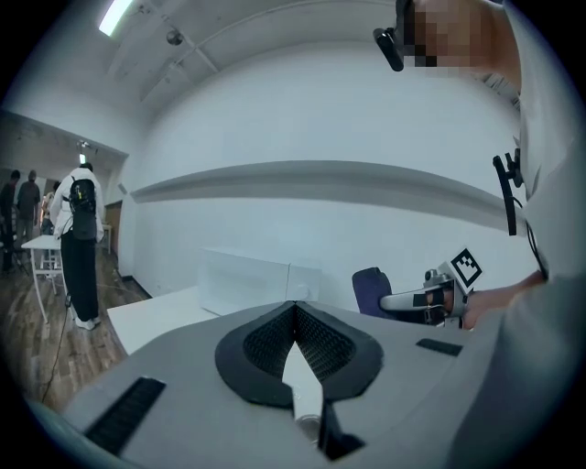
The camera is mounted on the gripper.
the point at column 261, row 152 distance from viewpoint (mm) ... 713
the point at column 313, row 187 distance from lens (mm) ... 797
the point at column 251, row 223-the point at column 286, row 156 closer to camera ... point at column 286, row 156
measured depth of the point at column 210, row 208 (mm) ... 999
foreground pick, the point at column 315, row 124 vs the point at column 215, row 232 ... point at column 315, row 124
